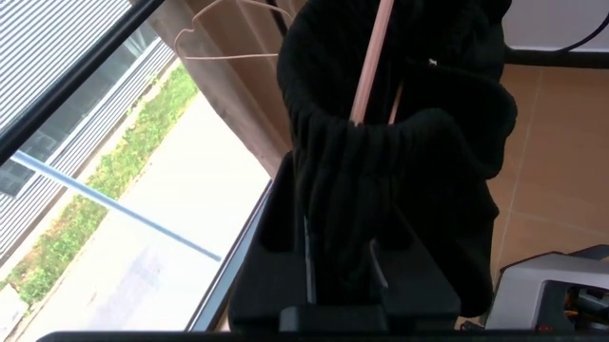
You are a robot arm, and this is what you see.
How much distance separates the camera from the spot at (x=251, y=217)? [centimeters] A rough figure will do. Looks like 146 centimeters.
